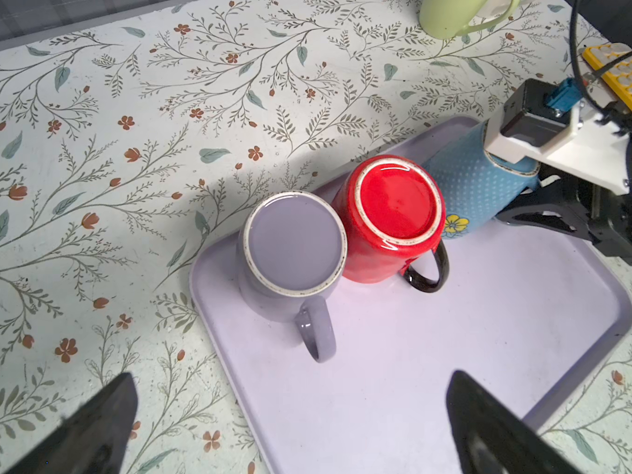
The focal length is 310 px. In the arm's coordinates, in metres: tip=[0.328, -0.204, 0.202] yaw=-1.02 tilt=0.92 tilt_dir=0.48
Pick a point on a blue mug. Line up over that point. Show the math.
Blue mug: pixel (481, 182)
Spot straight below the gripper: (267, 380)
Offset right in the image ≈ 0.173 m
Offset up in the image ≈ 0.138 m
Image right, in the arm's axes = (cos(yaw), sin(yaw)) = (cos(-1.02), sin(-1.02)) = (0.523, -0.852)
Image up, in the arm's axes = (-sin(yaw), cos(yaw)) = (0.852, 0.523)
Move = offset right * image right + offset up * image up = 0.173 * (0.523, -0.852) + 0.138 * (0.852, 0.523) = (0.208, -0.075) m
Goal = tip + move = (0.328, -0.204) + (0.208, -0.075) = (0.536, -0.279) m
Distance to move = sqrt(0.208^2 + (-0.075)^2) = 0.221 m
Lined up before the move (within 0.02 m)? 0.221 >= 0.02, so no
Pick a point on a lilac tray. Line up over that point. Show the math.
Lilac tray: pixel (528, 316)
Spot straight below the gripper: (267, 380)
Offset right in the image ≈ 0.256 m
Offset up in the image ≈ 0.049 m
Image right, in the arm's axes = (cos(yaw), sin(yaw)) = (cos(-1.02), sin(-1.02)) = (0.523, -0.852)
Image up, in the arm's axes = (-sin(yaw), cos(yaw)) = (0.852, 0.523)
Move = offset right * image right + offset up * image up = 0.256 * (0.523, -0.852) + 0.049 * (0.852, 0.523) = (0.176, -0.192) m
Goal = tip + move = (0.328, -0.204) + (0.176, -0.192) = (0.504, -0.396) m
Distance to move = sqrt(0.176^2 + (-0.192)^2) = 0.260 m
Lined up before the move (within 0.02 m)? 0.260 >= 0.02, so no
